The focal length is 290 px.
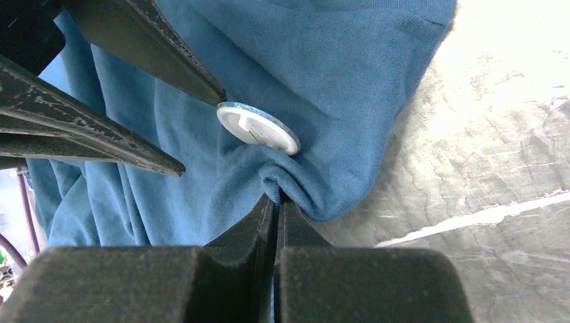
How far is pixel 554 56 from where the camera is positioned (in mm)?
89

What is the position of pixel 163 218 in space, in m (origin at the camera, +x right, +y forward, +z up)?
(-0.093, 0.214, -0.043)

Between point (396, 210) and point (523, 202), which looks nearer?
point (523, 202)

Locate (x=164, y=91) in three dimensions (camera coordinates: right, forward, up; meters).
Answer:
(-0.078, 0.180, 0.043)

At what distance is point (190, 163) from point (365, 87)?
12.2 centimetres

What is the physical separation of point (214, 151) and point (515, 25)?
14.9cm

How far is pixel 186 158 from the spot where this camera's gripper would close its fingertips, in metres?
0.08

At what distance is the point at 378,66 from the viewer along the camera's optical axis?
0.374 ft

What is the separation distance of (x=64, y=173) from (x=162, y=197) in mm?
133

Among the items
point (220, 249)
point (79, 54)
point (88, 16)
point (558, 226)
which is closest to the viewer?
point (220, 249)

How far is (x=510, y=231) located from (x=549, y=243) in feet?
0.04

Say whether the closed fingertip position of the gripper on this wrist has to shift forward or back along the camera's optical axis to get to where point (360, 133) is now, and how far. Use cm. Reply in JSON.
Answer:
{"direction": "back", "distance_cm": 2.7}

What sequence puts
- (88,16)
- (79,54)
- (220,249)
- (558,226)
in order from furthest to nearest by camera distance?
(79,54), (88,16), (558,226), (220,249)

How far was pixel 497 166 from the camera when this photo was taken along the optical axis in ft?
0.33

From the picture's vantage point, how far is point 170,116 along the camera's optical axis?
18.5cm

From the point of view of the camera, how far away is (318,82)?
0.13 meters

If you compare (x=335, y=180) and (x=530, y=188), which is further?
(x=335, y=180)

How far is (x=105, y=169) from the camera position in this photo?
8.54 inches

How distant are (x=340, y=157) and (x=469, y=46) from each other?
6.2cm

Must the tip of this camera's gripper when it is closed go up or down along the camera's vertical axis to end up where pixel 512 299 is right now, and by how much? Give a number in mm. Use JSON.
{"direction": "down", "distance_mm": 33}

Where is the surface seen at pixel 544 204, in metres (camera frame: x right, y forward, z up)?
(0.085, 0.096, -0.015)

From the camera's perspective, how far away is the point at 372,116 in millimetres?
117

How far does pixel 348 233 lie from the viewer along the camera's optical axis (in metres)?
0.14

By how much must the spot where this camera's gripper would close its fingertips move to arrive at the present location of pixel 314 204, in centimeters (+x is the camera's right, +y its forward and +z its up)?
(1.6, -2.4, 0.0)

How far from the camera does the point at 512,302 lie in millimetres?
106

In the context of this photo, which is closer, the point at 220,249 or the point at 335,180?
the point at 220,249
